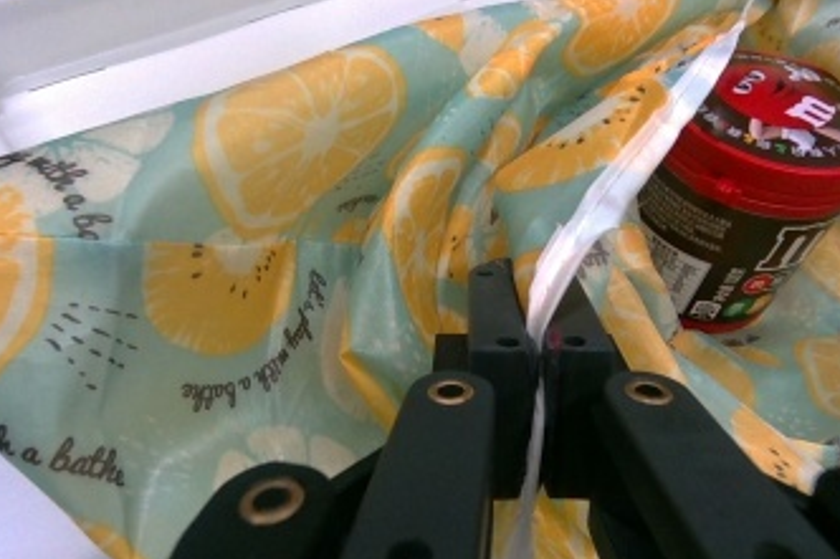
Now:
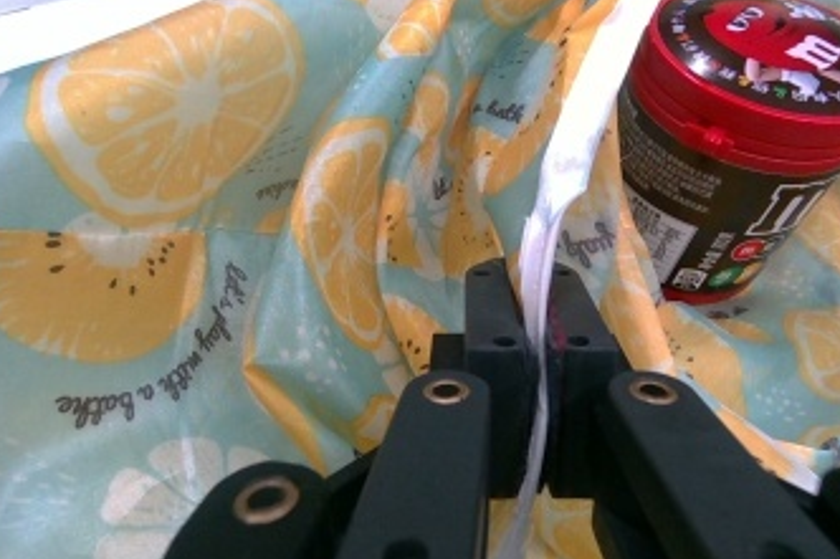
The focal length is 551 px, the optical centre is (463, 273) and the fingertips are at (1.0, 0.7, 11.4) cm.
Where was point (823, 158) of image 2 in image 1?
[821, 204]
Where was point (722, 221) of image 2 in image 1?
[733, 258]
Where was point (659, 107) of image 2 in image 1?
[675, 160]
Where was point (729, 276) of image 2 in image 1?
[742, 307]
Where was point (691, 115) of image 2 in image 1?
[703, 167]
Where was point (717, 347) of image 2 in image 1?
[731, 371]
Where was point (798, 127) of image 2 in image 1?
[797, 178]
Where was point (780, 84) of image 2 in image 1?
[781, 141]
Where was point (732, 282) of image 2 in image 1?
[744, 312]
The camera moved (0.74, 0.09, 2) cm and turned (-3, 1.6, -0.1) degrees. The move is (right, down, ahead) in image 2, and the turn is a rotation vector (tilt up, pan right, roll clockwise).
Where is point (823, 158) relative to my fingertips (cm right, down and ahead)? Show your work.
Match in image 1: (821, 204)
Lens distortion: small
With the camera's turn undone = (821, 204) rotated by (3, -1.6, 0.1) degrees = (802, 177)
Shift in x = 802 - 823 = -21 px
Pixels from centre = 802 - 463 = 339 px
Depth = (focal length · move right - pixels from centre · move ahead) / shift = (551 · 0.74 - 339 · 2) / (-21) = (407.74 - 678) / (-21) = -270.26 / (-21) = 12.9 cm
Right of the camera = (x - centre x) · depth / focal length = (823 - 463) · 12.9 / 551 = 8.4 cm
Down from the camera = (y - centre y) · depth / focal length = (158 - 273) · 12.9 / 551 = -2.7 cm
From the fingertips = (right, down, depth) - fingertips = (8.4, -2.7, 12.9) - (1.0, 0.7, 11.4) = (7.4, -3.4, 1.5) cm
Would the fingertips close on that exact spot? no
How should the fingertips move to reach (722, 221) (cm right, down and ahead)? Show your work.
Match in image 1: (733, 258)
Lens distortion: small
With the camera's turn undone = (733, 258) rotated by (3, -1.6, 0.1) degrees = (715, 230)
Shift in y = 230 - 221 = 9 px, too small to triangulate
Estimated depth ≈ 14.6 cm
Right of the camera = (x - centre x) · depth / focal length = (722 - 463) · 14.6 / 551 = 6.9 cm
Down from the camera = (y - centre y) · depth / focal length = (221 - 273) · 14.6 / 551 = -1.4 cm
From the fingertips = (right, down, depth) - fingertips = (6.9, -1.4, 14.6) - (1.0, 0.7, 11.4) = (5.9, -2.1, 3.2) cm
Would the fingertips close on that exact spot? no
